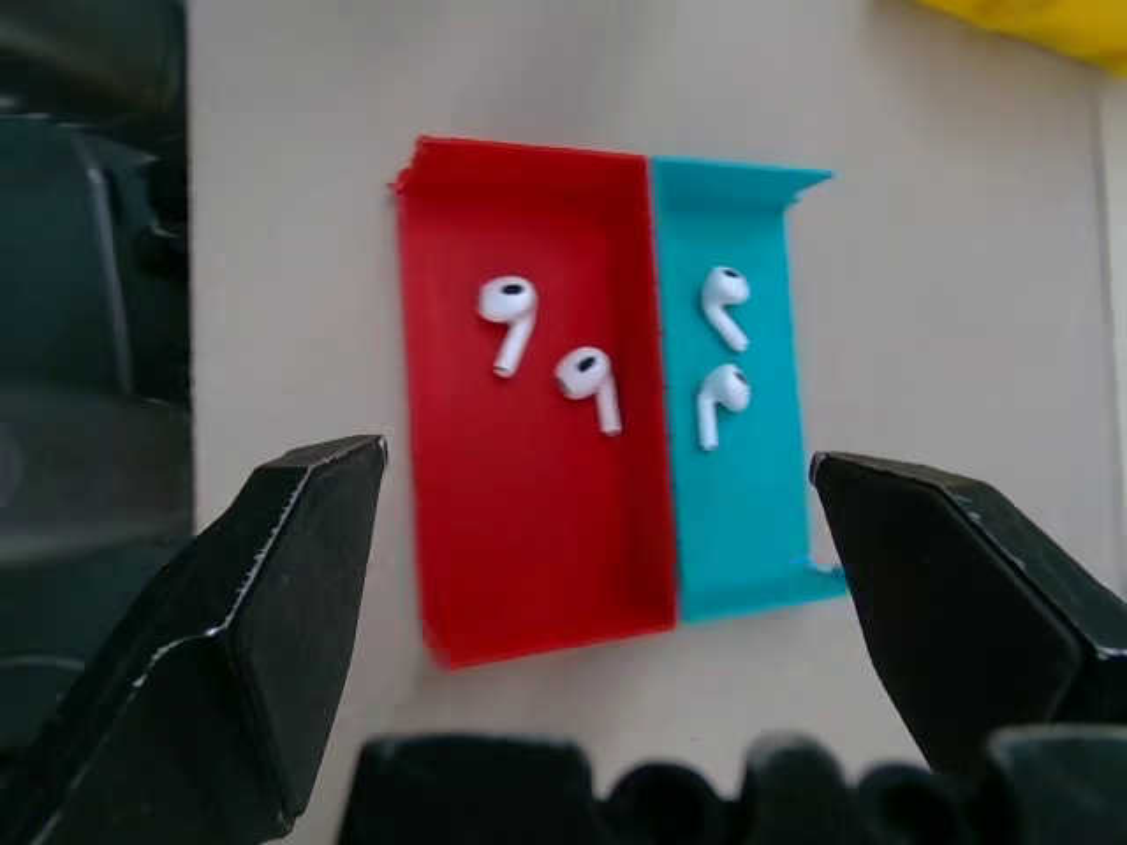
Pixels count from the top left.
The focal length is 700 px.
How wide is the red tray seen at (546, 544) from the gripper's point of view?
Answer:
roughly 8.0 cm
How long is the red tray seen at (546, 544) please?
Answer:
roughly 15.0 cm
